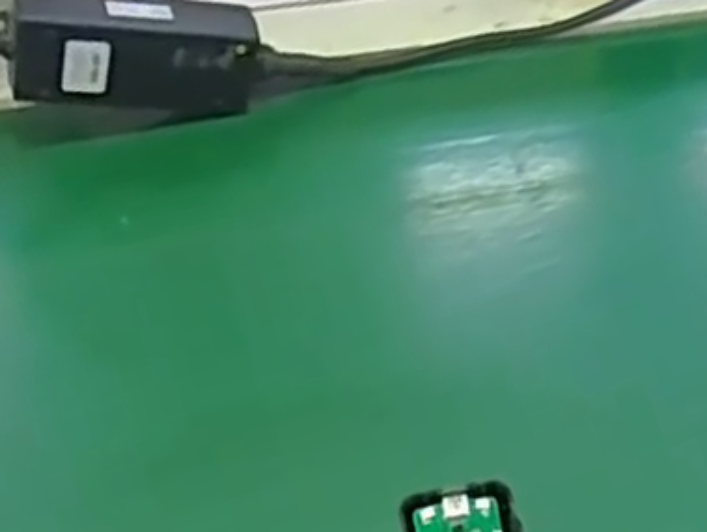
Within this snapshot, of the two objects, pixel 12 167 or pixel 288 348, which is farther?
pixel 288 348

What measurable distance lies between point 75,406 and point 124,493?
5.8cm

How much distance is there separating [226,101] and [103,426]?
204mm

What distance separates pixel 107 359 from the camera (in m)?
0.696

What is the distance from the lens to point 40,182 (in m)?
0.669

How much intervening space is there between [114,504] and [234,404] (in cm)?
9.0

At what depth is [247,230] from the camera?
733 millimetres

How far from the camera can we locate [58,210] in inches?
26.59

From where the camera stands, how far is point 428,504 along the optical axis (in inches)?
17.03

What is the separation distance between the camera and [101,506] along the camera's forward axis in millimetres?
693

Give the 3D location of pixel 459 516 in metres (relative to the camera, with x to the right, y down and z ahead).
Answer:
(0.040, 0.094, 0.434)

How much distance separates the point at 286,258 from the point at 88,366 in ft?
0.462

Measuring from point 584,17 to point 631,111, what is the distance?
13.6cm

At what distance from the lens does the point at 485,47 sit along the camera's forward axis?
678mm

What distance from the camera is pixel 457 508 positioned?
17.10 inches

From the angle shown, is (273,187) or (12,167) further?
(273,187)

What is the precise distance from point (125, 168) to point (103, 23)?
116 mm

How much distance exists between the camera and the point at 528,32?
0.675m

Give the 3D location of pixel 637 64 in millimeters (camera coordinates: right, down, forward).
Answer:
(188, -135, 761)

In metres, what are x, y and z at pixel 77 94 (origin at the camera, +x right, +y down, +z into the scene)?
(-0.133, -0.084, 0.609)
